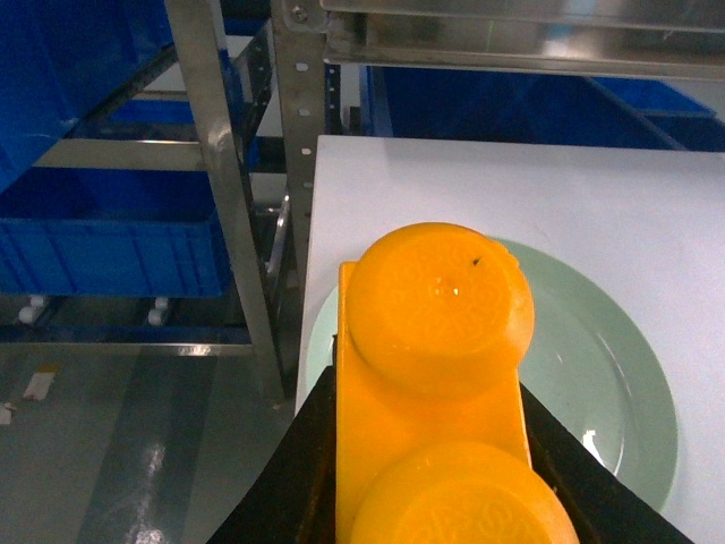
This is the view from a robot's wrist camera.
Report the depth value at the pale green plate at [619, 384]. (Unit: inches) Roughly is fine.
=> It's about 10 inches away.
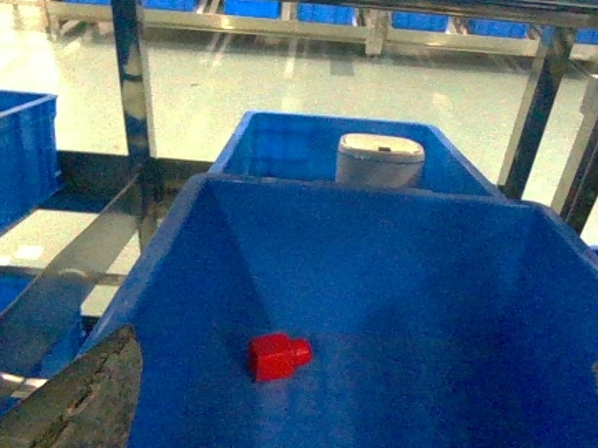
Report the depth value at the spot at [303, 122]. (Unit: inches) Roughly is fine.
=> It's about 38 inches away.
